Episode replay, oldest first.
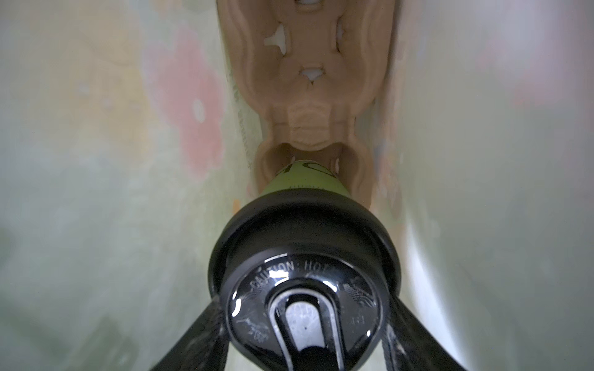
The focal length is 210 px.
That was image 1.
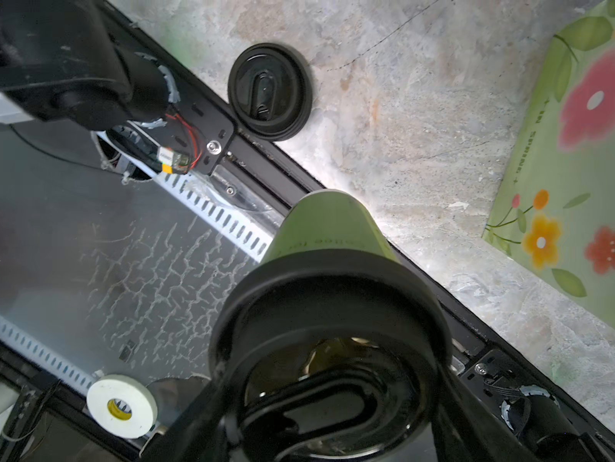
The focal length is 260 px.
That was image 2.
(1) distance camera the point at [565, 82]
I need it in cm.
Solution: 20.0 cm
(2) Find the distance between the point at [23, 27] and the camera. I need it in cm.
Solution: 17.5 cm
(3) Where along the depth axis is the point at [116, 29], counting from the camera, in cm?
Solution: 29.3 cm
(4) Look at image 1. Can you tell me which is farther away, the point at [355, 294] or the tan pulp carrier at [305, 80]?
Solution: the tan pulp carrier at [305, 80]
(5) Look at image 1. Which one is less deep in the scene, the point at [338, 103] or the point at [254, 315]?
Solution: the point at [254, 315]
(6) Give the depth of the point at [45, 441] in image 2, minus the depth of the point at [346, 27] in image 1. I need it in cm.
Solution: 35.2 cm
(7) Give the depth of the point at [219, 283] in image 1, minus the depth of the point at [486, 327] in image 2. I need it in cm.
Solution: -24.3 cm
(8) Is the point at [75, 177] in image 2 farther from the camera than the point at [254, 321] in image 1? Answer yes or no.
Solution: yes
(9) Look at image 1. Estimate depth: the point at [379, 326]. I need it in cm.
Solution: 7.4 cm
